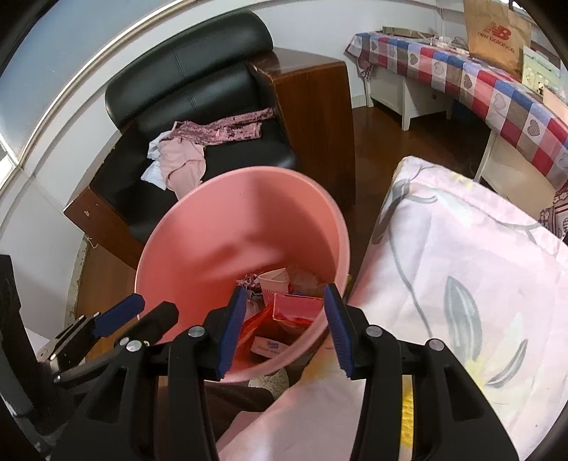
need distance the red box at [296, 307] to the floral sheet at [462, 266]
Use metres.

0.16 meters

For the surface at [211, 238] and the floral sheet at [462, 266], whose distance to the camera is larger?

the surface at [211, 238]

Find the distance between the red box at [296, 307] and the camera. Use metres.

0.17 meters

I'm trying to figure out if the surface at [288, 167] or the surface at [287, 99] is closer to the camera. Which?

the surface at [287, 99]

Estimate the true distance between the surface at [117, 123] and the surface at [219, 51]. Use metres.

0.55 meters

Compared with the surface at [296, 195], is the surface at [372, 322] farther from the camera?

no

